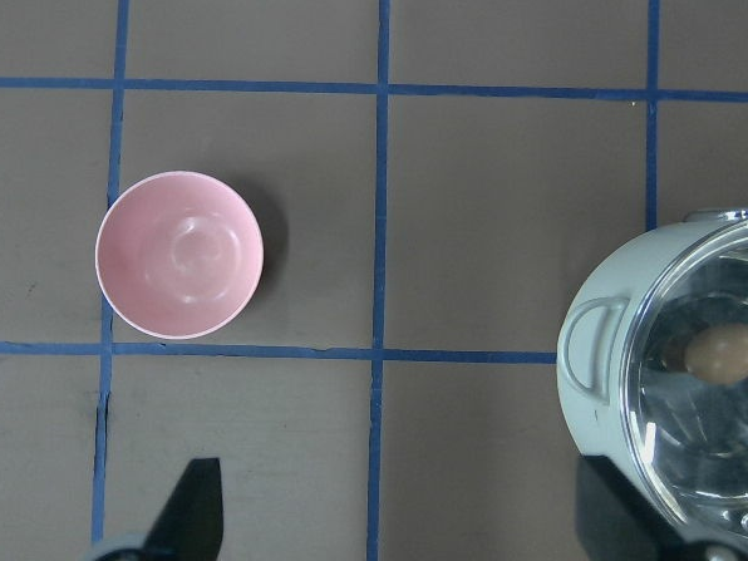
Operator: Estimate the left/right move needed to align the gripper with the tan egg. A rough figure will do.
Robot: right by 27cm
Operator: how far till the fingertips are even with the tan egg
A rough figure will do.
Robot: 28cm
